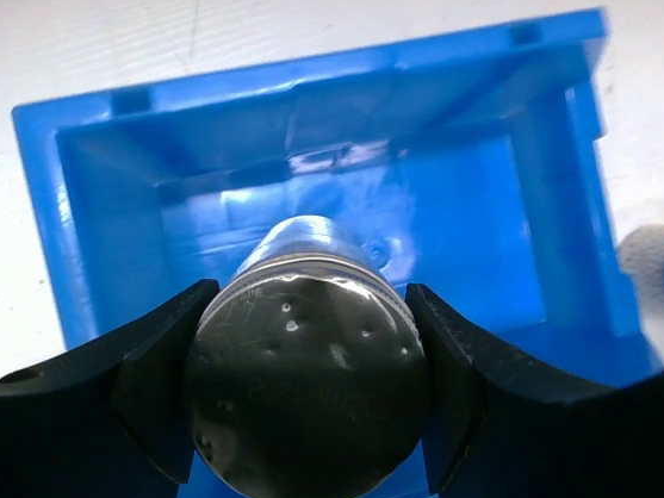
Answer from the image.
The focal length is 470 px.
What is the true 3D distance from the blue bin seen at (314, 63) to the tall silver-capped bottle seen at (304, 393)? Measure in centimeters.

~10.7 centimeters.

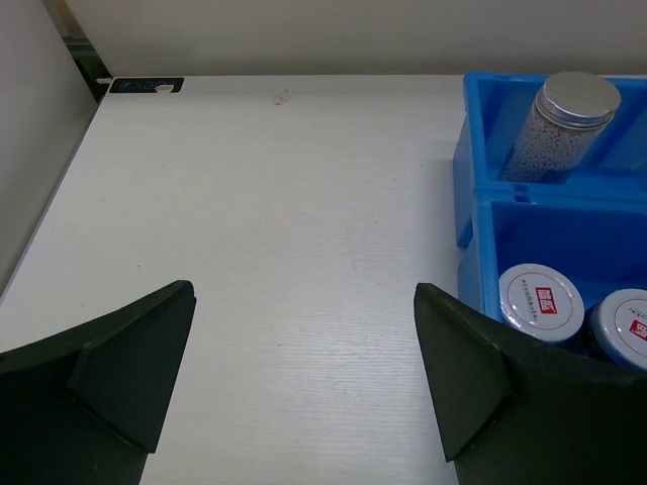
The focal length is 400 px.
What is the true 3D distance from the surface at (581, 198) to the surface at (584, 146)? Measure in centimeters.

~5.0 centimeters.

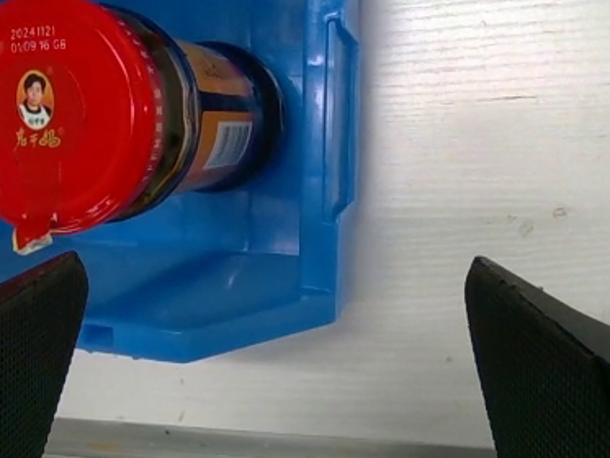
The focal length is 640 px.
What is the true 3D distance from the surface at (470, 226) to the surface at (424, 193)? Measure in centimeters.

~2.4 centimeters.

